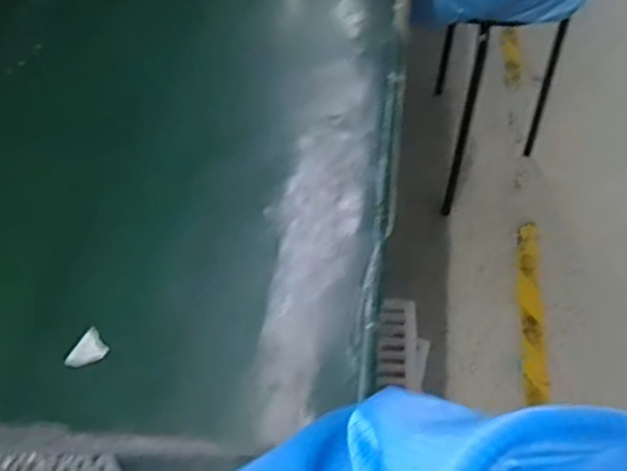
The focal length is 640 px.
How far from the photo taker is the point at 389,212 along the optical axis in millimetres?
457

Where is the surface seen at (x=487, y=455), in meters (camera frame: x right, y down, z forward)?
(0.066, 0.084, 0.244)

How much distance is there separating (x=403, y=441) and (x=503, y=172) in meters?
1.264

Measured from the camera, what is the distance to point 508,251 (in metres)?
1.321

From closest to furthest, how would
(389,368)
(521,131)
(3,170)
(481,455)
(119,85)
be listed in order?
(481,455) → (3,170) → (119,85) → (389,368) → (521,131)

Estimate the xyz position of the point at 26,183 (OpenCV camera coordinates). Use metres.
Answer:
(-0.233, -0.042, 0.520)

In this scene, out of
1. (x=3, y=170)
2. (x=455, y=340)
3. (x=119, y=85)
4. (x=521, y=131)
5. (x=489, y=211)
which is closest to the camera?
(x=3, y=170)

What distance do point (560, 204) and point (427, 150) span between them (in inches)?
12.71

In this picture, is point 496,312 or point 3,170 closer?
point 3,170

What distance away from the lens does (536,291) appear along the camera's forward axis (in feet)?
4.160

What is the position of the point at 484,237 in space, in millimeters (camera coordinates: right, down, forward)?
(351, 4, 1332)

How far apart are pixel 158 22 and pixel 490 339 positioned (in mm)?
853

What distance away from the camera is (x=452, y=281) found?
1291mm

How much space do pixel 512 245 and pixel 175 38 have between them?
2.970 feet

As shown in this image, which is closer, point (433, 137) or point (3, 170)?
point (3, 170)

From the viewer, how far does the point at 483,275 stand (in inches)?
50.65

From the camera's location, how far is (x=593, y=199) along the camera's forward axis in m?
1.419

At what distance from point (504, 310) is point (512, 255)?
0.131m

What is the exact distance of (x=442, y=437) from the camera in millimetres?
246

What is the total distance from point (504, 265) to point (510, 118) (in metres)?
0.421

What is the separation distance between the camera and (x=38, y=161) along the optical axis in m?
0.537

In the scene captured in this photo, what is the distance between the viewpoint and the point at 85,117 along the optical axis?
0.574 metres

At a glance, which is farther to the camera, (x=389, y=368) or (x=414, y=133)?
(x=414, y=133)
